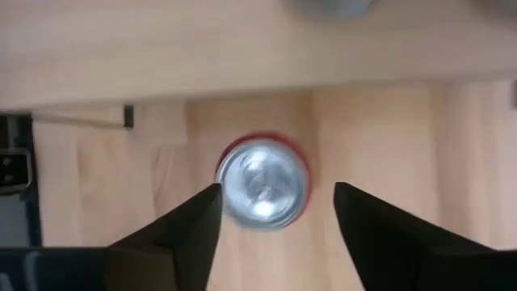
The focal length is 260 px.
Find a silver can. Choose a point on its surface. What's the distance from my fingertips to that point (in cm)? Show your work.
Where the fingertips would meet: at (281, 191), depth: about 10.9 cm
Silver can: at (262, 177), depth: about 16.2 cm
Ahead = object depth - fingertip depth = 16.2 - 10.9 = 5.3 cm
Right of the fingertips: about -0.6 cm
Down from the fingertips: about 0.0 cm
Total distance = sqrt(ahead^2 + right^2 + down^2) = sqrt(5.3^2 + (-0.6)^2 + 0.0^2) = 5.3 cm
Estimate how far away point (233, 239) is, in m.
0.286
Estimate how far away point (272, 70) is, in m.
0.138
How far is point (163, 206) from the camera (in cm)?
29.5
